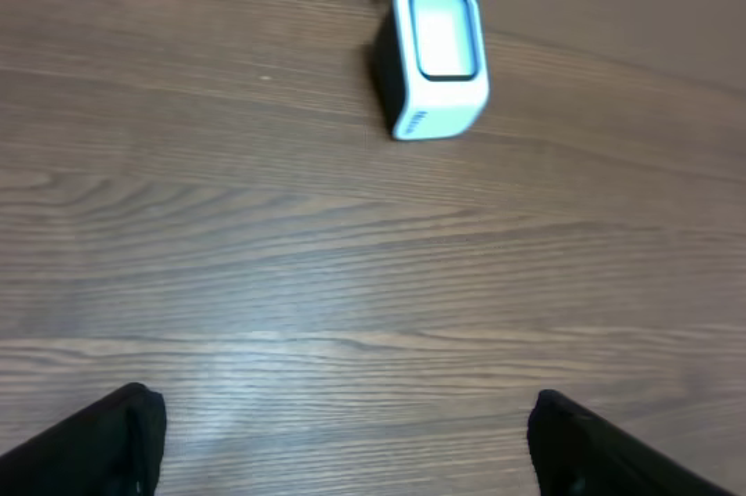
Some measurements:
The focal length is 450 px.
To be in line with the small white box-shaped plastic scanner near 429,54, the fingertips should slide 7.8 centimeters to the right.
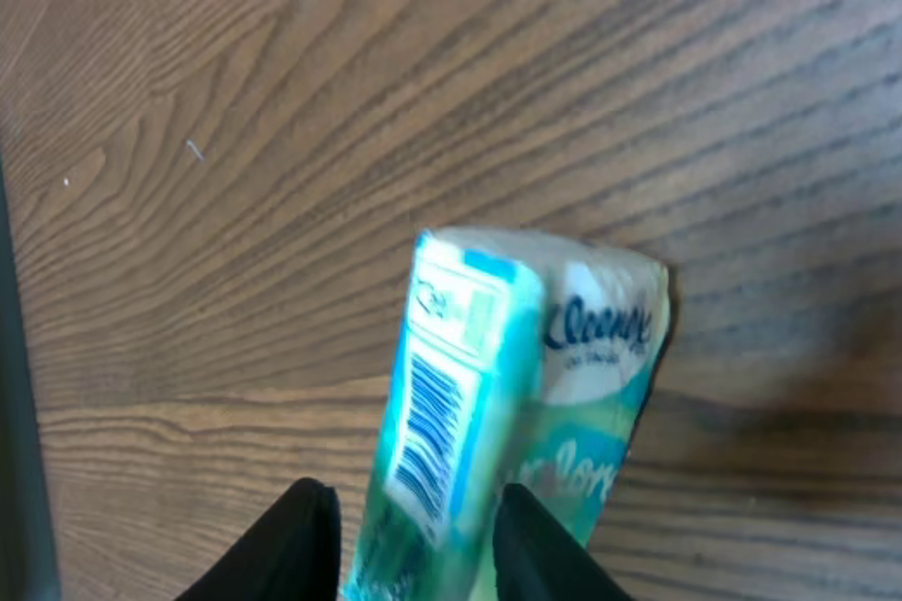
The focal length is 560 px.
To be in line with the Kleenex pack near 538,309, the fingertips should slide 1.9 centimeters to the right.
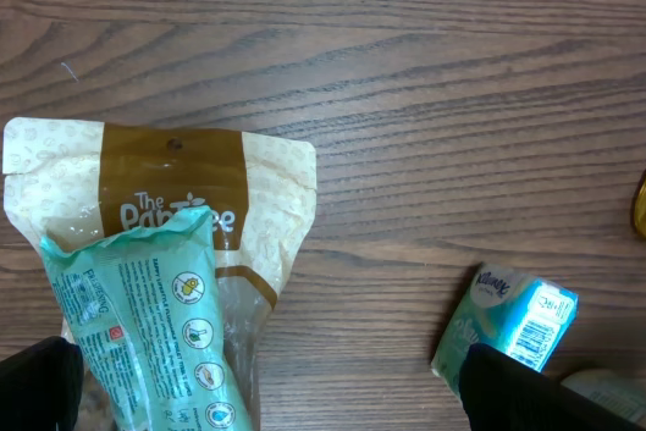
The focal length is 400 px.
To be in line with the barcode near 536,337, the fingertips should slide 13.1 centimeters to the right.
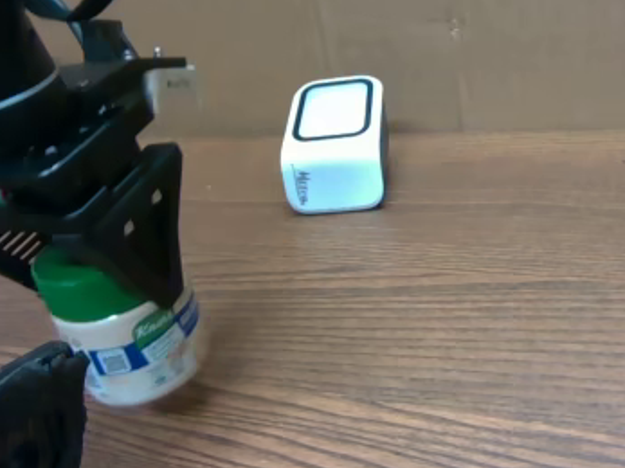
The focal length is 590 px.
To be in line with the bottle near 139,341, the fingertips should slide 12.4 centimeters to the left.
